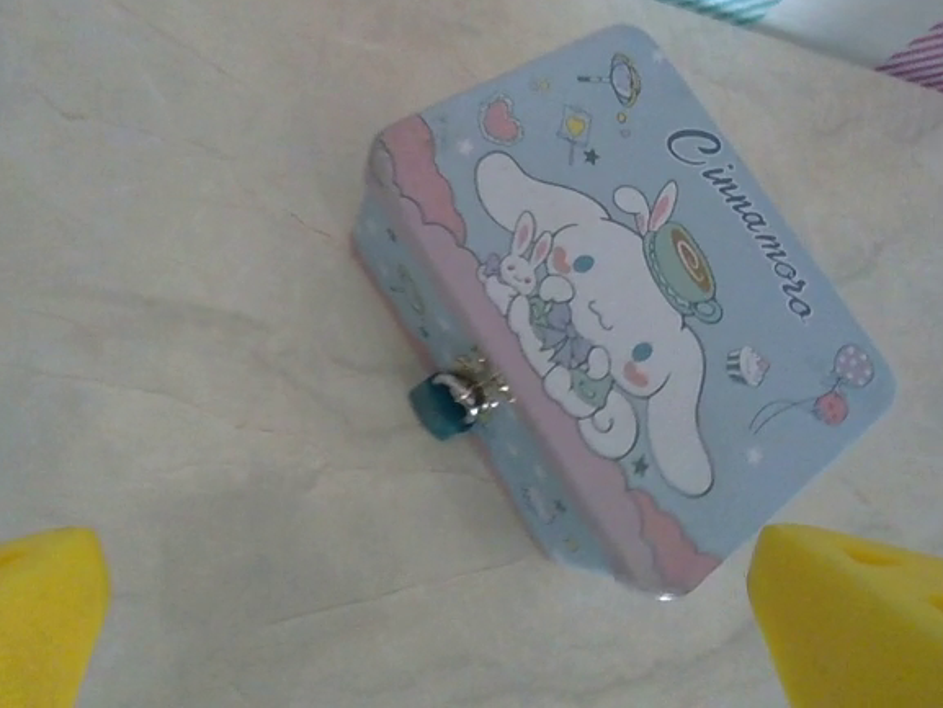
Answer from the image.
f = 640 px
In the image, the sideways direction away from the Cinnamoroll tin seen at (628, 316) for the gripper is left.
Horizontally, the padlock seen at (451, 396) falls on this side of the gripper in the photo: right
